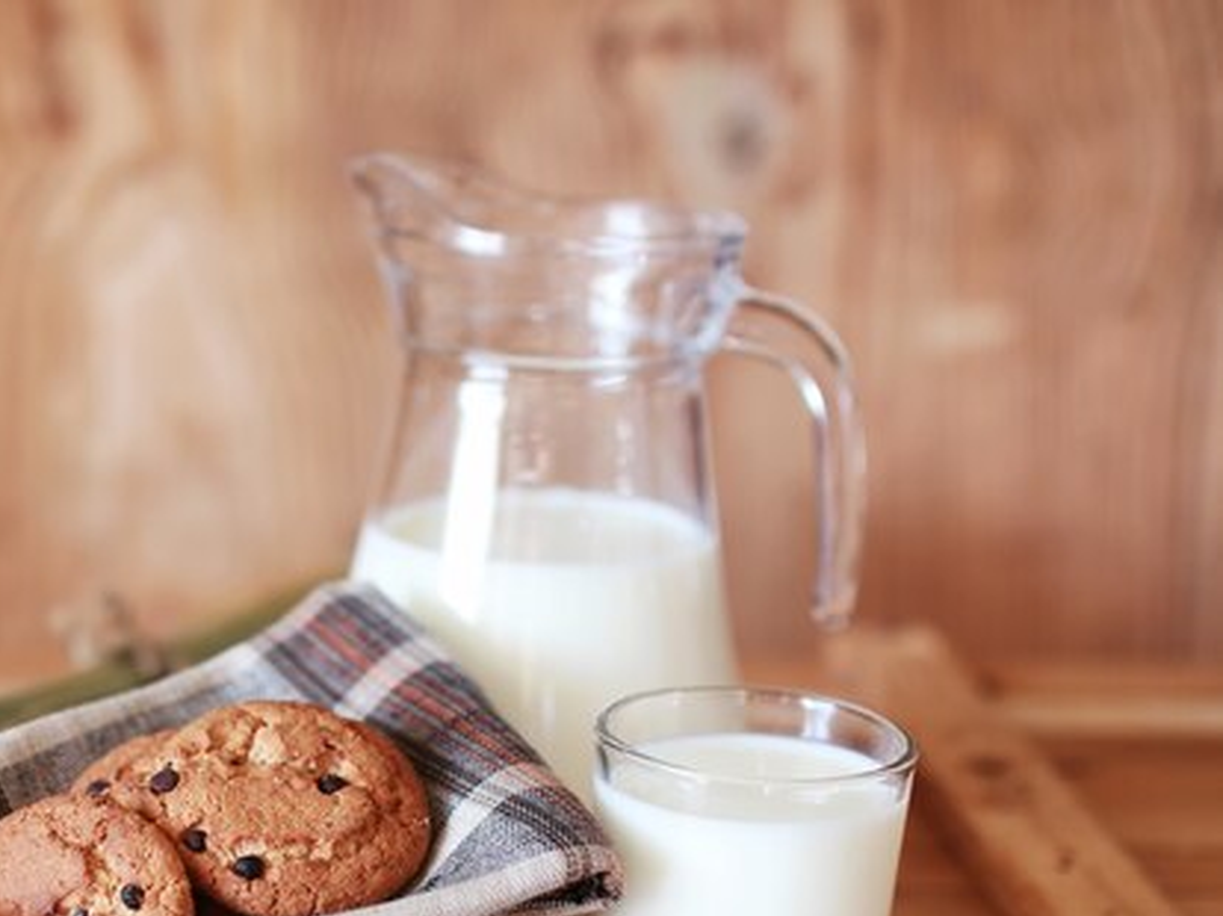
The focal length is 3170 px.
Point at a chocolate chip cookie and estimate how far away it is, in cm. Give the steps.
Location: (282, 808)
Edge pixels: (107, 769), (426, 840)
Size in the image = √((426 - 107)² + (840 - 769)²) = 327 px
Physical size ≈ 7.3 cm
Depth = focal length × physical size / size in the image = 3170 × 7.3 / 327 = 70.8 cm
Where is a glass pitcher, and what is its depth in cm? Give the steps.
Location: (577, 444)
Edge pixels: (530, 196), (589, 799)
Size in the image = √((589 - 530)² + (799 - 196)²) = 606 px
Physical size ≈ 15.6 cm
Depth = focal length × physical size / size in the image = 3170 × 15.6 / 606 = 81.6 cm
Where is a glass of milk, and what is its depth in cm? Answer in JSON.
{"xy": [742, 902], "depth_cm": 70.8}
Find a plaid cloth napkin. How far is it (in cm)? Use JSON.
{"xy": [370, 684], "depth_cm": 78.9}
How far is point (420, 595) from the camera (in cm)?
81.8
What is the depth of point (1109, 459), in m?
1.097
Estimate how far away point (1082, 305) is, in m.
1.080
